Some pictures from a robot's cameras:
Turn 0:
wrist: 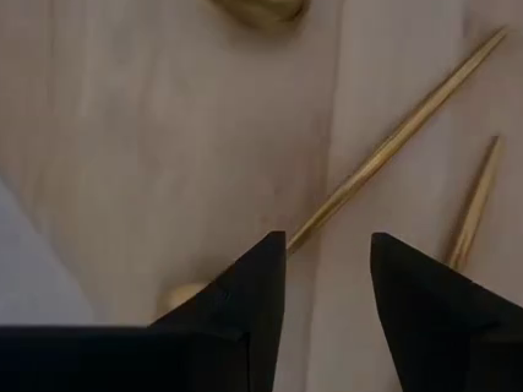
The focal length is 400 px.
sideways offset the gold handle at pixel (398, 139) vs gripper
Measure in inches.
Estimate: 1 in right.

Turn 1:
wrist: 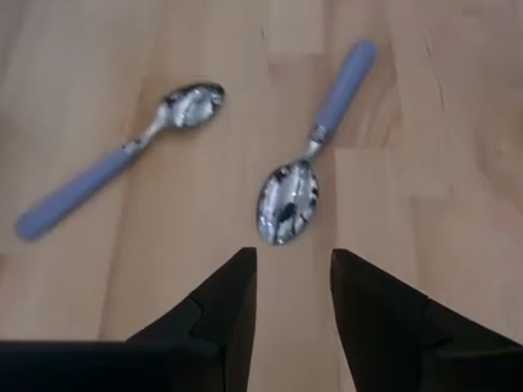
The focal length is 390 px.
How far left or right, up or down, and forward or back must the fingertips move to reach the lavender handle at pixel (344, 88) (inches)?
2 in right, 1 in up and 8 in forward, gripper frame.

